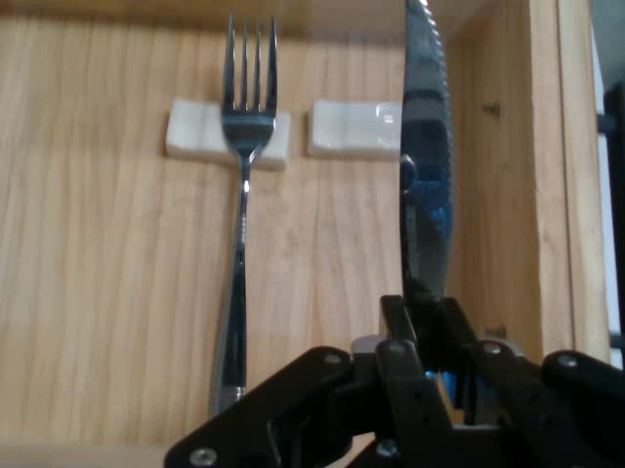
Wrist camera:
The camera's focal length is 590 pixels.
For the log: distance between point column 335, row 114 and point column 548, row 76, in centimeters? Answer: Best guess: 12.1 cm.
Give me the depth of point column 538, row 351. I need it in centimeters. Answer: It's about 28.1 cm away.
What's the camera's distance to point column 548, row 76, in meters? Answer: The depth is 0.308 m.
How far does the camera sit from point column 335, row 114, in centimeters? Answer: Its depth is about 36.2 cm.
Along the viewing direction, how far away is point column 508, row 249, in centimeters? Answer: I'd estimate 31.5 cm.
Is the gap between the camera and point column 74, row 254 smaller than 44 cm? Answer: yep
